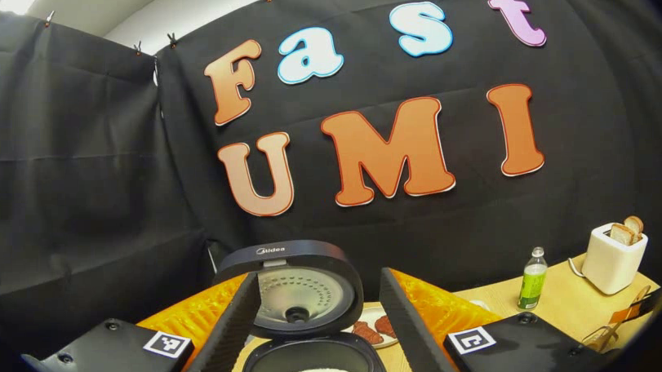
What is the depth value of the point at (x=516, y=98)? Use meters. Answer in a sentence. It's roughly 0.561 m from the lens.
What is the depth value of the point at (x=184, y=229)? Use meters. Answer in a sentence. It's roughly 0.959 m from the lens.
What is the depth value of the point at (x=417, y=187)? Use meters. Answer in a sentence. It's roughly 0.704 m from the lens.
